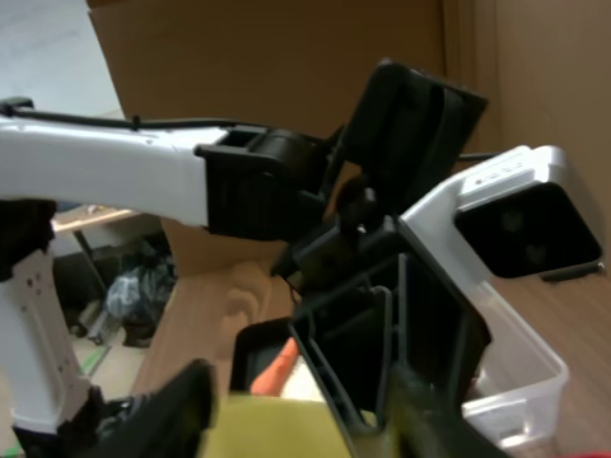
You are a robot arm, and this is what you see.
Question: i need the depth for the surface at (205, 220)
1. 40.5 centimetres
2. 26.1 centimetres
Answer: 2

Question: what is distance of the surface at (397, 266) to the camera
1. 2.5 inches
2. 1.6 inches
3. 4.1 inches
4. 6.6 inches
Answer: 4

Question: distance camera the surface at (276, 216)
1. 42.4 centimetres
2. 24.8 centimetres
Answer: 2

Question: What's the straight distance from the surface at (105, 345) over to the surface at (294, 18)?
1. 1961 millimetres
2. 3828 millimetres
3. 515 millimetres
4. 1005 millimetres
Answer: 1

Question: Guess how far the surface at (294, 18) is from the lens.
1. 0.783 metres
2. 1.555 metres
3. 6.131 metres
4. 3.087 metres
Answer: 1

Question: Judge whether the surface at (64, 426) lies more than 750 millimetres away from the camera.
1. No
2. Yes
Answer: 1

